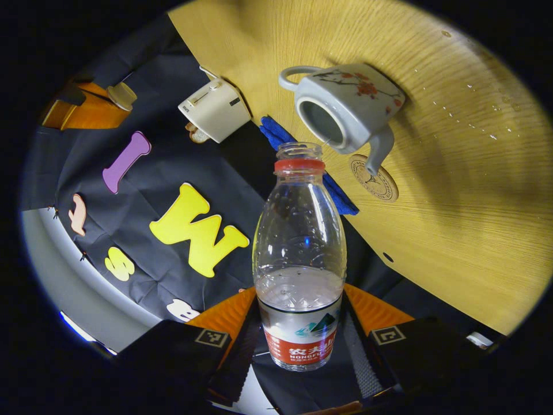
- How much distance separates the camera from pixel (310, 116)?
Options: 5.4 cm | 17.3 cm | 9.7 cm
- 9.7 cm
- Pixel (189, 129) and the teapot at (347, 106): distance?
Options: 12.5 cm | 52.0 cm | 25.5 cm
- 52.0 cm
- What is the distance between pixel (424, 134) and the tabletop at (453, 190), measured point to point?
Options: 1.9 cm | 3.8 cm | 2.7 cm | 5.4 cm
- 5.4 cm
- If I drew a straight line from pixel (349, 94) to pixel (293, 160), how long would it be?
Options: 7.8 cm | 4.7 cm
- 4.7 cm
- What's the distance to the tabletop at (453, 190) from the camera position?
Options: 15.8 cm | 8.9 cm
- 8.9 cm
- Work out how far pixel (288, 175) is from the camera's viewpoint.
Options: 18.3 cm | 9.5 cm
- 9.5 cm
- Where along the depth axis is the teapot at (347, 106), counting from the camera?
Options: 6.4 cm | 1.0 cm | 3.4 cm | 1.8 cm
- 6.4 cm
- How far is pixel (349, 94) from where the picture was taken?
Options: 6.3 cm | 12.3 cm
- 6.3 cm
